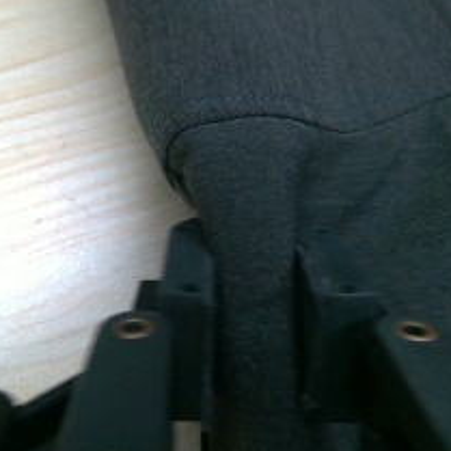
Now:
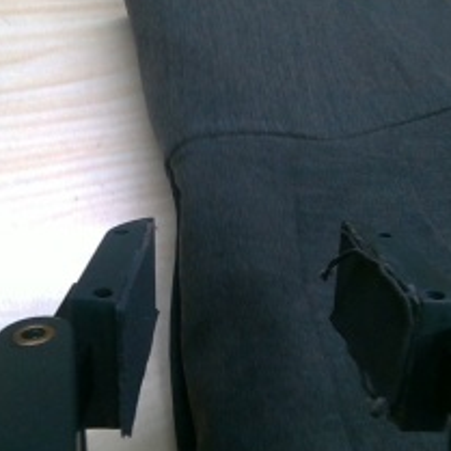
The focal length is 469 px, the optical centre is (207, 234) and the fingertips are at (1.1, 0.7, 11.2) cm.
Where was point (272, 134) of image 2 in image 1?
[296, 119]
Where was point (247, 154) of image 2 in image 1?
[272, 142]
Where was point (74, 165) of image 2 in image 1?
[35, 175]
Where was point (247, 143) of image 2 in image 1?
[269, 128]
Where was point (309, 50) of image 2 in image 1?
out of view
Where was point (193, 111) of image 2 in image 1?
[187, 84]
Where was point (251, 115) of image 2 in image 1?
[269, 88]
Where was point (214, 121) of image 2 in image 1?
[221, 98]
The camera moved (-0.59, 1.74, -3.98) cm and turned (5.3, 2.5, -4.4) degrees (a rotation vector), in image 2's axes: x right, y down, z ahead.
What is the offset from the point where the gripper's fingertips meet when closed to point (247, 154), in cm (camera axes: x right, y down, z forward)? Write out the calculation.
Match in image 1: (272, 142)
Lens distortion: small
Without the rotation = (272, 142) rotated by (-5.3, -2.5, 4.4) degrees = (256, 191)
Parallax in y = 191 - 154 = 37 px
Pixels from centre = 191 - 234 = -43 px
Depth = (focal length * move down - pixels from centre * move ahead) / parallax = (469 * 1.74 - (-43) * (-3.98)) / 37 = (816.06 - 171.14) / 37 = 644.92 / 37 = 17.4 cm
Right of the camera = (x - centre x) * depth / focal length = (247 - 207) * 17.4 / 469 = 1.5 cm
Down from the camera = (y - centre y) * depth / focal length = (154 - 234) * 17.4 / 469 = -3.0 cm
Offset = (right, down, depth) - fingertips = (1.5, -3.0, 17.4) - (1.1, 0.7, 11.2) = (0.4, -3.7, 6.2) cm
Would closing now pinch that exact spot? no
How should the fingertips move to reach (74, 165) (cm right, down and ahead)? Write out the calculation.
Match in image 1: (35, 175)
Lens distortion: small
Without the rotation = (35, 175) rotated by (-5.3, -2.5, 4.4) degrees = (16, 204)
Parallax in x = 16 - 74 = -58 px
Pixels from centre = 16 - 207 = -191 px
Depth = (focal length * move right - pixels from centre * move ahead) / parallax = (469 * (-0.59) - (-191) * (-3.98)) / (-58) = (-276.71 - 760.18) / (-58) = -1036.89 / (-58) = 17.9 cm
Right of the camera = (x - centre x) * depth / focal length = (74 - 207) * 17.9 / 469 = -5.1 cm
Down from the camera = (y - centre y) * depth / focal length = (165 - 234) * 17.9 / 469 = -2.6 cm
Offset = (right, down, depth) - fingertips = (-5.1, -2.6, 17.9) - (1.1, 0.7, 11.2) = (-6.2, -3.3, 6.7) cm
Would closing now pinch that exact spot? no
